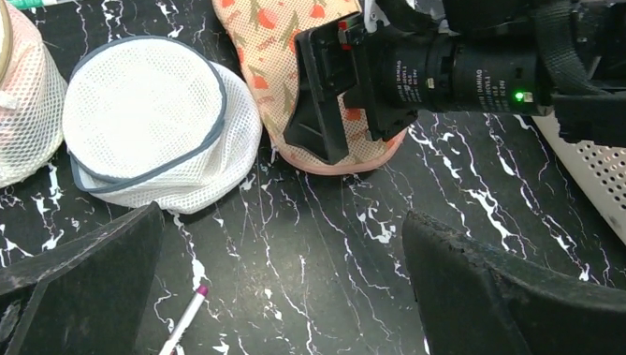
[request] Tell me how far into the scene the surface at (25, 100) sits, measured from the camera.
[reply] 327 mm
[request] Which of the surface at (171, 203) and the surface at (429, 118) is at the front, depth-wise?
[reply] The surface at (171, 203)
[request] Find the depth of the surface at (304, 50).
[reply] 273 mm
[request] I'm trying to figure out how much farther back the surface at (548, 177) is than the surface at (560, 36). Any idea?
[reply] 295 mm
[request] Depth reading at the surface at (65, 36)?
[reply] 437 mm
